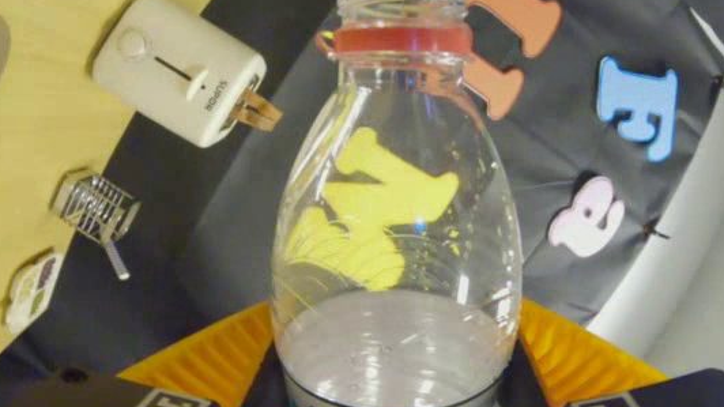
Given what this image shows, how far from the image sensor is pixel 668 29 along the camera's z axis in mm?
977

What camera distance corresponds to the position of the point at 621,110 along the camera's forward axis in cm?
104.1

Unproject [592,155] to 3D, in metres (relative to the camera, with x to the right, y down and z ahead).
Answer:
(0.606, -0.123, 1.063)

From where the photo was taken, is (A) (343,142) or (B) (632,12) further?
(B) (632,12)

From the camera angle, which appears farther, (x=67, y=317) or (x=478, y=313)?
(x=67, y=317)

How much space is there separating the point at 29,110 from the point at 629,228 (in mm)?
1451

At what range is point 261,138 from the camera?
805 mm

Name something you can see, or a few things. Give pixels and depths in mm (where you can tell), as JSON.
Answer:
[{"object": "little packet", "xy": [33, 289]}, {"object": "cream toaster", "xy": [178, 67], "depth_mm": 412}, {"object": "small wire rack", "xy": [97, 208]}, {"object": "clear plastic bottle", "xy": [393, 241]}]

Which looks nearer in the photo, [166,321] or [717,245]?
[166,321]

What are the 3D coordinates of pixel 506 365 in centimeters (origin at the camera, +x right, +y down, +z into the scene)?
(3.5, 4.9, 10.4)

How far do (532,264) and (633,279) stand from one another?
23.74 inches

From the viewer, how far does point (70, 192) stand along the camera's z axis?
20.73 inches

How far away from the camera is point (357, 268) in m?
0.092

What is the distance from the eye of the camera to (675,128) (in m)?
1.130

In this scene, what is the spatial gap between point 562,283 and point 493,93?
696 mm

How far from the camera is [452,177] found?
0.089 meters

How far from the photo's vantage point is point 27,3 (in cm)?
22.0

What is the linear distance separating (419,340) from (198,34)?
441mm
